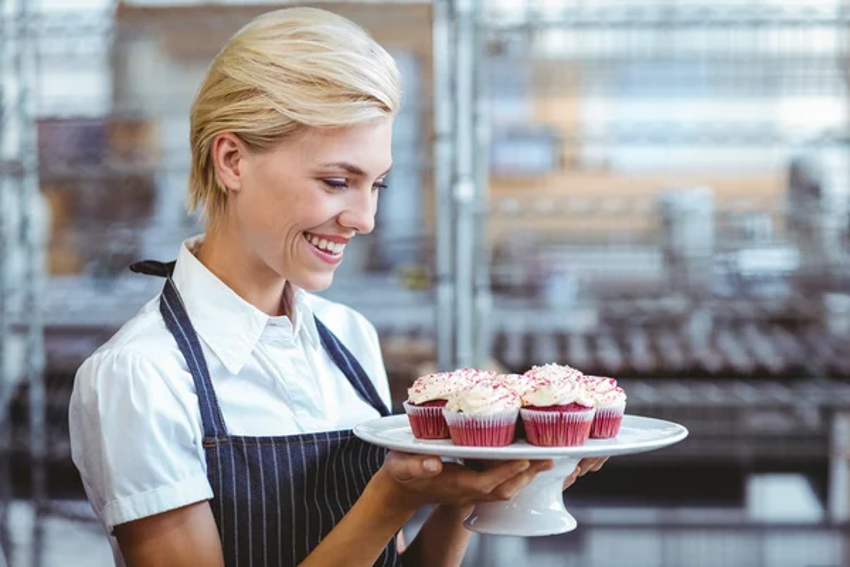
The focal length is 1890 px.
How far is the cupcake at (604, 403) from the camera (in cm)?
171.7
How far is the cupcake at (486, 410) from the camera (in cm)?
169.6
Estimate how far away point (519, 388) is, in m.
1.785
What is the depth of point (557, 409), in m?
1.708
